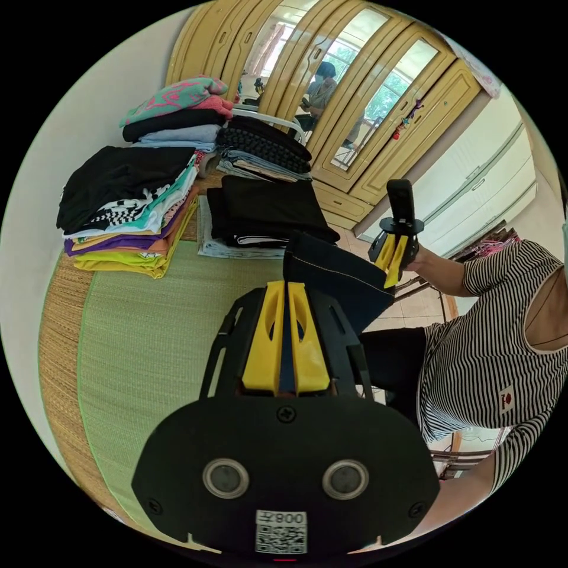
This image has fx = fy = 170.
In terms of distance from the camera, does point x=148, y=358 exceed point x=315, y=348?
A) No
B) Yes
B) Yes
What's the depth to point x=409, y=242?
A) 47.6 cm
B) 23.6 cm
B) 23.6 cm
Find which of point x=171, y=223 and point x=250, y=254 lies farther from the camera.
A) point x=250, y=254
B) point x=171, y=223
A) point x=250, y=254
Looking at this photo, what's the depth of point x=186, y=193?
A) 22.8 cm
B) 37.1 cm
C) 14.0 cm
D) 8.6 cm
B) 37.1 cm
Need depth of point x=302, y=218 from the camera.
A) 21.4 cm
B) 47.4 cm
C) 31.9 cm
B) 47.4 cm
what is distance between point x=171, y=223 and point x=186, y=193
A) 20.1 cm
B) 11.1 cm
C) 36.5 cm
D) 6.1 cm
B) 11.1 cm
